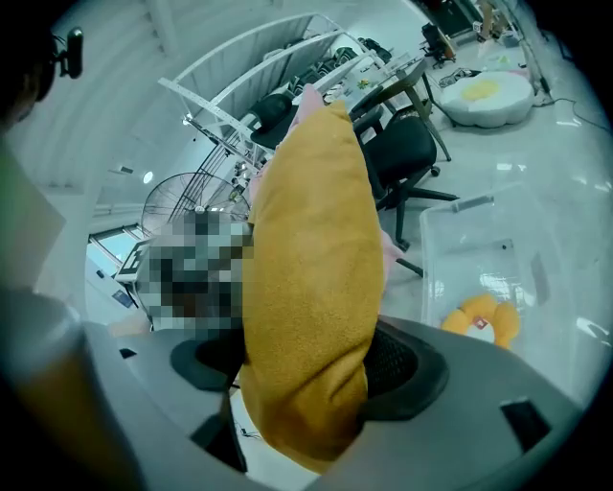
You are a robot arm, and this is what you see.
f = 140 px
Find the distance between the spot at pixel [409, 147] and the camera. 18.4 in
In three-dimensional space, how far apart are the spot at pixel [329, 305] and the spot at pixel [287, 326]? 0.9 in
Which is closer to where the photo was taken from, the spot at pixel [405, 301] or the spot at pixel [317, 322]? the spot at pixel [317, 322]
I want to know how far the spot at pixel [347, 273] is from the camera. 2.7 in
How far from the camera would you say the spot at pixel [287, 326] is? 2.5 in
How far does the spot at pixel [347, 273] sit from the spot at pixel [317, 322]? 1.1 in
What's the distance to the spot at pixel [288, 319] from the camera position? 2.5 in
